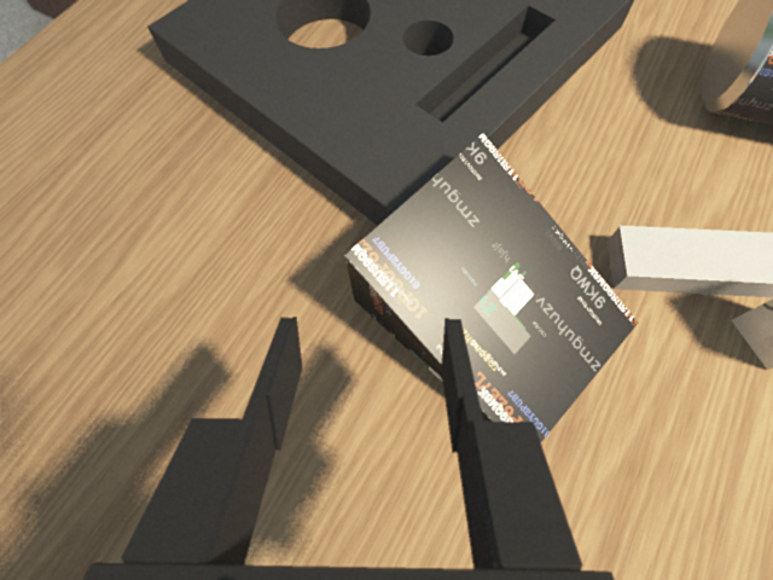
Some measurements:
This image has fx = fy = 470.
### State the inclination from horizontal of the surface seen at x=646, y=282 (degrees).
88°

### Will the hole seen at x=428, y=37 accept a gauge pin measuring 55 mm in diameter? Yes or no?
no

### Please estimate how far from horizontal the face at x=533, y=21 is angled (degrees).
90°

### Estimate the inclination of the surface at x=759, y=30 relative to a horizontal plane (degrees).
90°

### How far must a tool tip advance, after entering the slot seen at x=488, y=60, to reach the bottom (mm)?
17 mm

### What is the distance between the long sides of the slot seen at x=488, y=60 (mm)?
18 mm

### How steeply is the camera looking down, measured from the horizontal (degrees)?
66°

